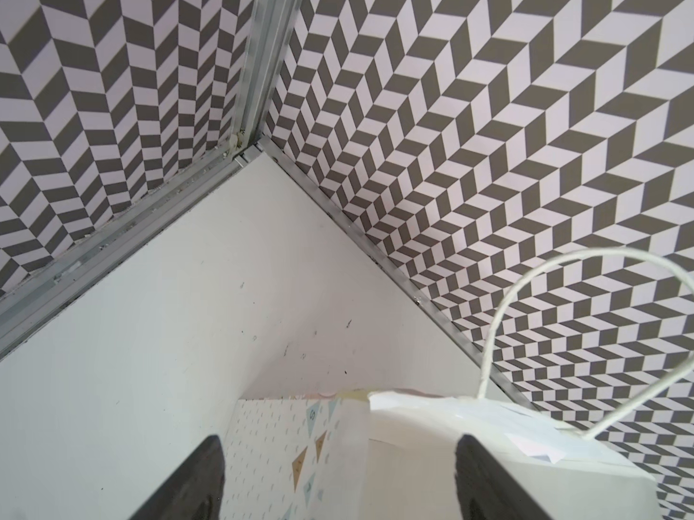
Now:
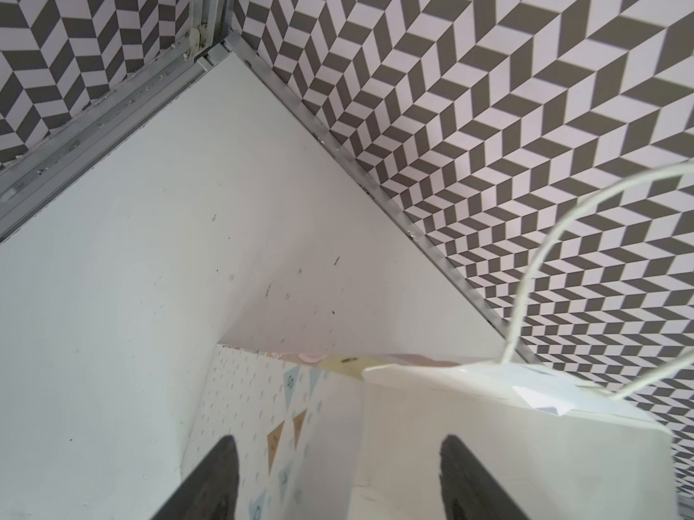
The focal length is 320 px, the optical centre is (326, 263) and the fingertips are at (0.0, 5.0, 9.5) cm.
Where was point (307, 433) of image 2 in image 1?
[327, 449]
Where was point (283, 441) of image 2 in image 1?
[306, 461]
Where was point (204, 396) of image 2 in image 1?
[227, 447]
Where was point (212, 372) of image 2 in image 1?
[234, 424]
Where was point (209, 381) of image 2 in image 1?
[231, 433]
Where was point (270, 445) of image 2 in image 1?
[294, 469]
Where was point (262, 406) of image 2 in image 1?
[287, 440]
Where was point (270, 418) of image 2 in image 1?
[294, 448]
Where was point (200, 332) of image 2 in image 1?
[223, 389]
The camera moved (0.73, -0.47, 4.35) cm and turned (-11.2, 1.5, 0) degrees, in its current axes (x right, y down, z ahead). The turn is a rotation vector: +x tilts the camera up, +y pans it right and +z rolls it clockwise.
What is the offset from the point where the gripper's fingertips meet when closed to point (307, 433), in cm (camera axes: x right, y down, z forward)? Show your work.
Match in image 1: (327, 449)
Lens distortion: small
With the camera's turn undone = (327, 449) rotated by (11.2, -1.5, 0) degrees = (319, 373)
Shift in y = 373 - 433 = -60 px
Pixels from centre = 373 - 263 = 110 px
Depth = (focal length * move down - pixels from centre * move ahead) / shift = (320 * (-0.47) - 110 * 4.35) / (-60) = (-150.4 - 478.5) / (-60) = -628.9 / (-60) = 10.5 cm
Right of the camera ~ -0.7 cm
Down from the camera ~ 5.2 cm
Offset = (right, down, depth) - fingertips = (-0.7, 5.2, 10.5) - (0.0, 5.0, 9.5) = (-0.7, 0.2, 1.0) cm
If I closed now, would that point be between the fingertips? maybe
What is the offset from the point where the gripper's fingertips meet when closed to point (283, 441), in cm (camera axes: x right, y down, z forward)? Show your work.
Match in image 1: (306, 461)
Lens distortion: small
With the camera's turn undone = (306, 461) rotated by (11.2, -1.5, 0) degrees = (300, 383)
Shift in y = 383 - 441 = -58 px
Pixels from centre = 383 - 263 = 120 px
Depth = (focal length * move down - pixels from centre * move ahead) / shift = (320 * (-0.47) - 120 * 4.35) / (-58) = (-150.4 - 522) / (-58) = -672.4 / (-58) = 11.6 cm
Right of the camera ~ -1.6 cm
Down from the camera ~ 6.0 cm
Offset = (right, down, depth) - fingertips = (-1.6, 6.0, 11.6) - (0.0, 5.0, 9.5) = (-1.6, 1.0, 2.1) cm
If I closed now, would that point be between the fingertips? maybe
